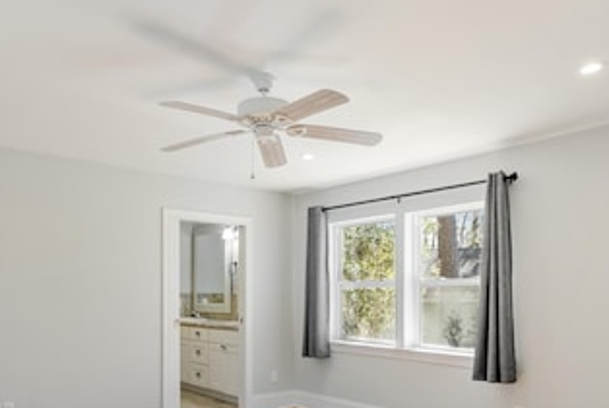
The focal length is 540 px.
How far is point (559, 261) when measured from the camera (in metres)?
4.16

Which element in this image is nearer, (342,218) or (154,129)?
(154,129)

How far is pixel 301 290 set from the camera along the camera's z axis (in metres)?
6.15

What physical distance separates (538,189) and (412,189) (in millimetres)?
1170

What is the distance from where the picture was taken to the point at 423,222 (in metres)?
5.28

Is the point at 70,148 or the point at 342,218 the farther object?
the point at 342,218

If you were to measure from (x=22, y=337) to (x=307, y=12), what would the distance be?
135 inches

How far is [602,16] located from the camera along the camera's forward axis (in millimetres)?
2570

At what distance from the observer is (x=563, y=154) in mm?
4265

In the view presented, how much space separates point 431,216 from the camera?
5.22 m

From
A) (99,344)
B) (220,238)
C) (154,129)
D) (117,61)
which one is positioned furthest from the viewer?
(220,238)

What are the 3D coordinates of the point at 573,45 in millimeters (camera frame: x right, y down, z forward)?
(1273, -729, 2842)

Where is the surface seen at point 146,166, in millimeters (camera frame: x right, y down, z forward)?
(-1463, -323, 4914)

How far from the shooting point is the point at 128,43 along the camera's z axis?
8.61ft

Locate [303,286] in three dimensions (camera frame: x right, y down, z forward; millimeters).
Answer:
(-31, 975, 6137)

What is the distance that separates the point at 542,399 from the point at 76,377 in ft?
12.5

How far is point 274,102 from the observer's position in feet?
9.37

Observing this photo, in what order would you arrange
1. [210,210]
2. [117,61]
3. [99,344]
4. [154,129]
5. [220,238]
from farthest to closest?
[220,238], [210,210], [99,344], [154,129], [117,61]

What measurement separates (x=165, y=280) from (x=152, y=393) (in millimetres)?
1086

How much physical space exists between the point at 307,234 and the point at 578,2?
3.97 meters

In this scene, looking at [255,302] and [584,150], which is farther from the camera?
[255,302]

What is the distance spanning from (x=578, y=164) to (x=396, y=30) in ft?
7.46

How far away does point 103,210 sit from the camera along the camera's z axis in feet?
15.7
